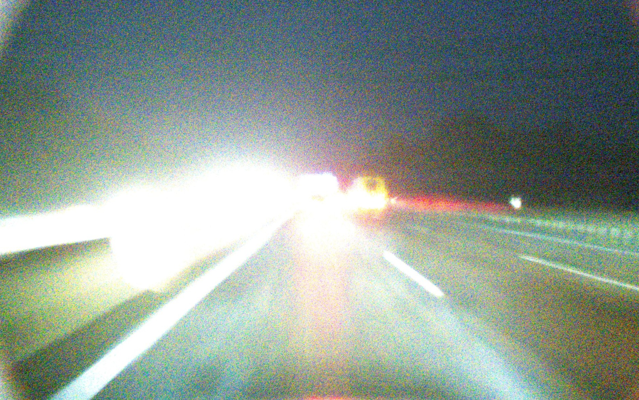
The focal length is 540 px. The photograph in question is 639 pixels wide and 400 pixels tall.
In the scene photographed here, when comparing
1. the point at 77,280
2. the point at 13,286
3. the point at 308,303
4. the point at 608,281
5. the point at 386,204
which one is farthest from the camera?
the point at 386,204

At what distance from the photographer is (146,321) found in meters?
6.63

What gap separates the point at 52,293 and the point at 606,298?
7956 millimetres

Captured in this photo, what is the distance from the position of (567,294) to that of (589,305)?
0.81m

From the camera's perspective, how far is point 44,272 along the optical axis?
596 cm

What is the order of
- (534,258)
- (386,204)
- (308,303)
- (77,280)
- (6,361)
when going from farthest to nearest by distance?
(386,204)
(534,258)
(308,303)
(77,280)
(6,361)

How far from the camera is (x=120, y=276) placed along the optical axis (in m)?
8.14

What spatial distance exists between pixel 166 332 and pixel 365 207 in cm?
6404

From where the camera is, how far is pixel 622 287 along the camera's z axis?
9.78 meters

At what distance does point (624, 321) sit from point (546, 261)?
22.5ft

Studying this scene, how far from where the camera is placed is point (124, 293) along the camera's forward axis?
7.93 meters

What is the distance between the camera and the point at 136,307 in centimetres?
762

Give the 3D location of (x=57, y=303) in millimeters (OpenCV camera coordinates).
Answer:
(-2958, 1117, 6141)

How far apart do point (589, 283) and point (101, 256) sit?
8344 mm

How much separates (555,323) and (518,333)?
710 millimetres

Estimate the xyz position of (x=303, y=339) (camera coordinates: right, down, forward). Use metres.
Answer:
(-0.18, 1.46, 5.96)

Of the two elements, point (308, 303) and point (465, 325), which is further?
point (308, 303)

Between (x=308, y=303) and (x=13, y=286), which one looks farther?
(x=308, y=303)

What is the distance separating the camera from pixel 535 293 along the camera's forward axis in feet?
28.9

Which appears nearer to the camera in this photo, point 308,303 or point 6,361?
point 6,361

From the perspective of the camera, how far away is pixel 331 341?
5.89 metres

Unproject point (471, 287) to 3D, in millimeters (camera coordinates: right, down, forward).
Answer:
(2720, 1489, 9660)

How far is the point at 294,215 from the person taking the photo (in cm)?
2896
